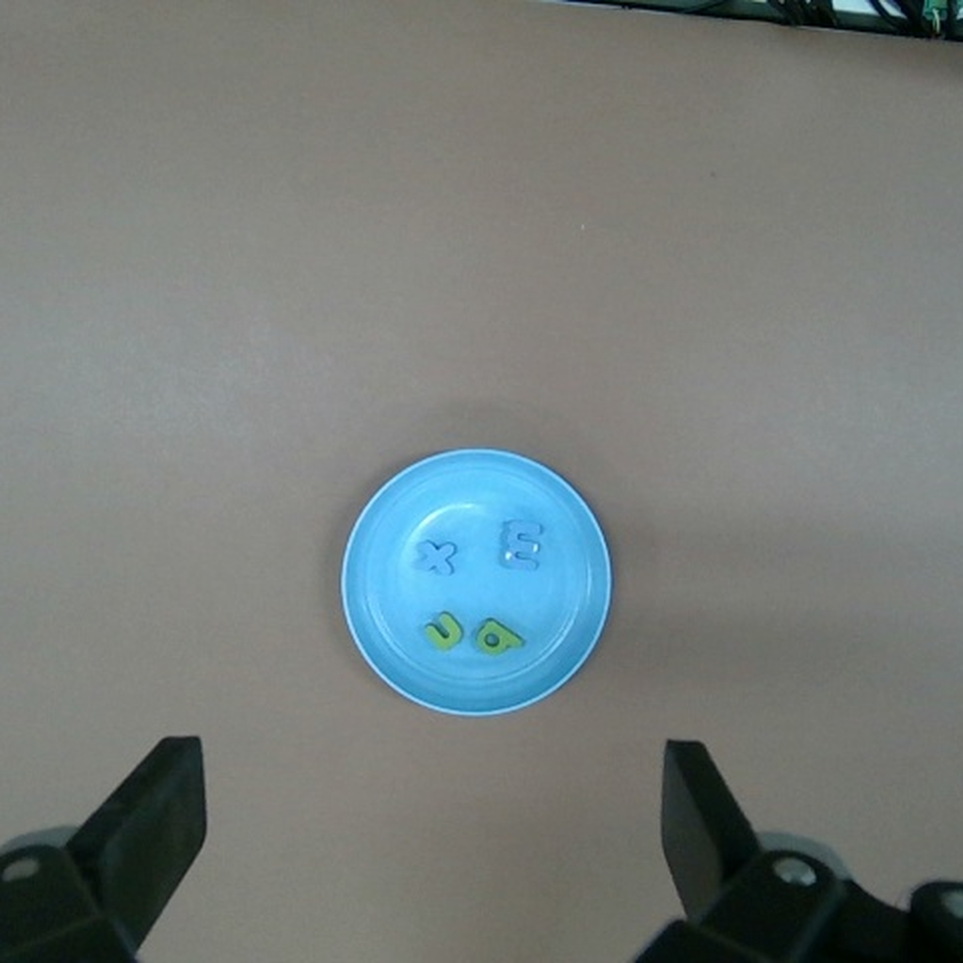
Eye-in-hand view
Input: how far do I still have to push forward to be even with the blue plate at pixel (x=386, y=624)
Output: approx. 42 centimeters
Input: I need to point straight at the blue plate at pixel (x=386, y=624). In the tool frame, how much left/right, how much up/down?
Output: left by 6 centimeters, down by 8 centimeters
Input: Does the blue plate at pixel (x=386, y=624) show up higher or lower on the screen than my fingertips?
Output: higher
